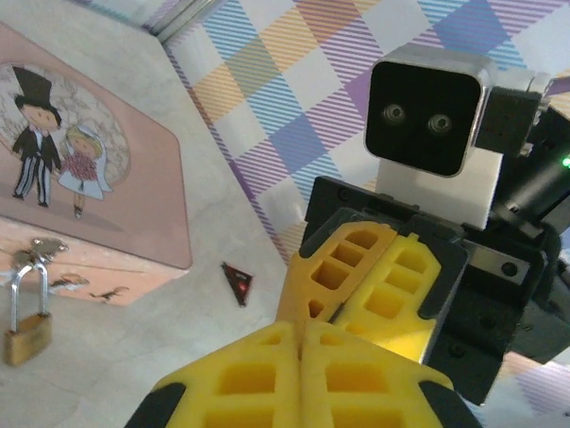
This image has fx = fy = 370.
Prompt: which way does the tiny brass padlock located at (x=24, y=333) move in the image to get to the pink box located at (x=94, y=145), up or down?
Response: Up.

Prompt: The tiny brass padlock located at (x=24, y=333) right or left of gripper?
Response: Left.

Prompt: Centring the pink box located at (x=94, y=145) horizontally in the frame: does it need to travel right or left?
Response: Right.

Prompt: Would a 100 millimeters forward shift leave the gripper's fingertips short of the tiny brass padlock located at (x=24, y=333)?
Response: Yep.

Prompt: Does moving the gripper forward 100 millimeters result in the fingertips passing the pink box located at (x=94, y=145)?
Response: Nope.

